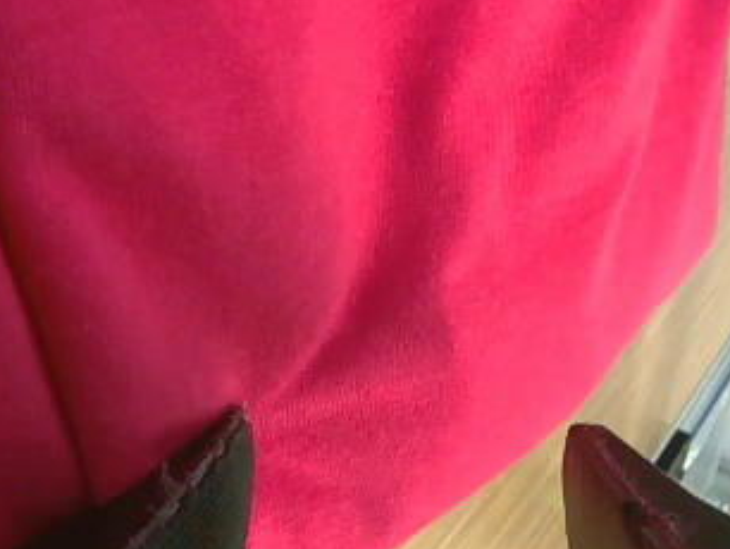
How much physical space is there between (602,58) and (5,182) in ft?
0.37

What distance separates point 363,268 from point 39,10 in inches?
2.79

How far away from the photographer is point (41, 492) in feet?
0.39

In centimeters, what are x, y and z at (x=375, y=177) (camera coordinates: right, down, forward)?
(0.2, -1.5, 15.2)

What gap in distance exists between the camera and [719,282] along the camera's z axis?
549 mm

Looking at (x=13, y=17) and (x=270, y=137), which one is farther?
(x=270, y=137)

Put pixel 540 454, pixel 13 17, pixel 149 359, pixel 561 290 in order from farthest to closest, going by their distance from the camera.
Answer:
pixel 540 454, pixel 561 290, pixel 149 359, pixel 13 17

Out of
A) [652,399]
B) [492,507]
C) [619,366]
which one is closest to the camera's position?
[492,507]

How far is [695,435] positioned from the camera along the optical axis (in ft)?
2.18

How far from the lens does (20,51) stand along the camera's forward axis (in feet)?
0.33

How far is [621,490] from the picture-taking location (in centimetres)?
10.5

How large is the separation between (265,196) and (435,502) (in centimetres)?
8.8

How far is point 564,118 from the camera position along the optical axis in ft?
0.57

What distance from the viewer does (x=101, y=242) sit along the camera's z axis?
0.12m

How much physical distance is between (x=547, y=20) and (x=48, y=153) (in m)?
0.09

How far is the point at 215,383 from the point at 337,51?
5.1cm

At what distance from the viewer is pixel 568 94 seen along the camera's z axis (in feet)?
0.57

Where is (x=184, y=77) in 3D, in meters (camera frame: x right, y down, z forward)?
(-0.021, -0.023, 0.114)

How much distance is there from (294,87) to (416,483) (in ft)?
0.29

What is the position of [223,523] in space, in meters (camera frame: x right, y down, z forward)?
(-0.018, 0.033, 0.123)

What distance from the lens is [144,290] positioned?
122mm

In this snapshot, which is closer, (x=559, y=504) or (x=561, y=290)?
(x=561, y=290)

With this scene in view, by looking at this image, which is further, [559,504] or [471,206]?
[559,504]
